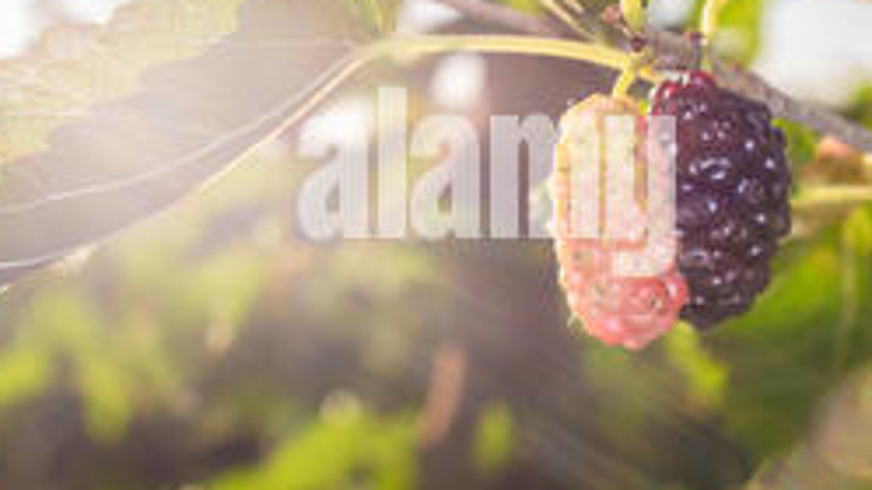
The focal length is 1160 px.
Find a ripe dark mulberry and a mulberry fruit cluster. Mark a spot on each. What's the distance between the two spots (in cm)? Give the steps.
Ripe dark mulberry: pixel (723, 194), depth ~ 11.1 cm
Mulberry fruit cluster: pixel (667, 208), depth ~ 11.3 cm
Gap across the image ~ 0.5 cm
Depth gap = 11.3 - 11.1 = 0.2 cm
Distance = sqrt(gap across the image**2 + depth gap**2) = sqrt(0.5**2 + 0.2**2) = 0.5 cm
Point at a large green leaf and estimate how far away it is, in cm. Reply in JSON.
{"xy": [82, 138], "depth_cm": 10.2}
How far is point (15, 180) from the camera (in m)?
0.101
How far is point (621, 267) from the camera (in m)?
0.113
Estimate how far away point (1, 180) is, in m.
0.100
